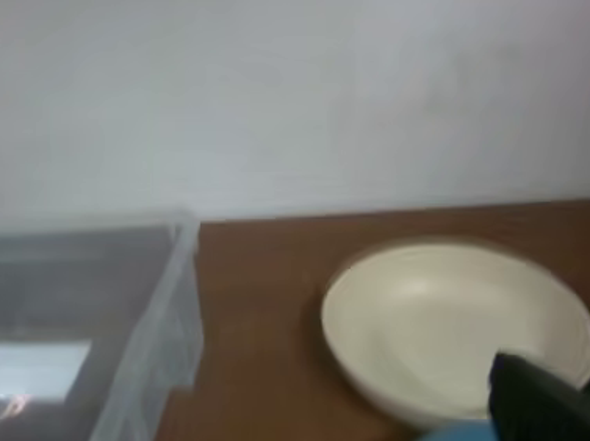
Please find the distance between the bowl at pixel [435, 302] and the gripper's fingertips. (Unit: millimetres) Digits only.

434

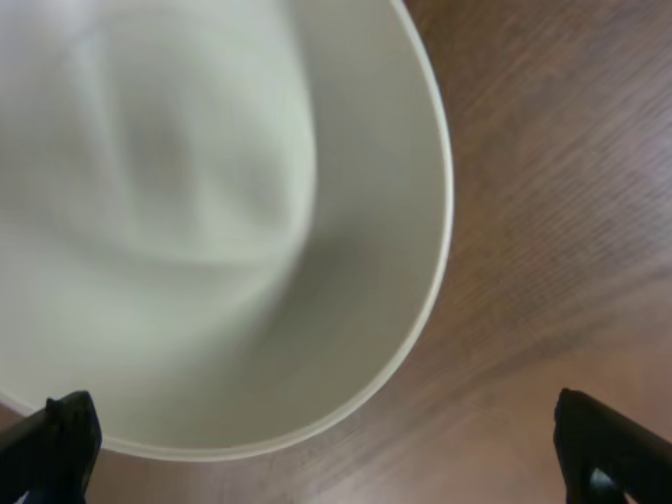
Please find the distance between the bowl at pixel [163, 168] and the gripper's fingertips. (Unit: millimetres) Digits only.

120

